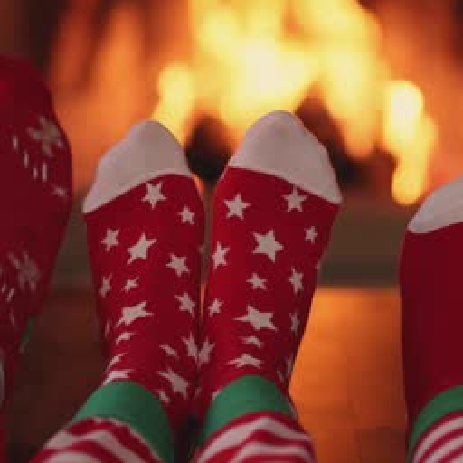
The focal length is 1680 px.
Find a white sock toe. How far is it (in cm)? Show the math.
Pixel: (288, 154)
Endpoints: (246, 132), (342, 198)
Apparent size = sqrt((342 - 246)^2 + (198 - 132)^2) = 116 px
Actual size: about 8.9 cm
Distance from the camera = focal length * actual size / apparent size = 1680 * 8.9 / 116 = 128.9 cm
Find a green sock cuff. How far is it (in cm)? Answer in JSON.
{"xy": [454, 406], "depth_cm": 103.9}
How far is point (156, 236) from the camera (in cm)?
125.6
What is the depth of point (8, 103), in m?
1.386
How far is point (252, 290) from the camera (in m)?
1.192
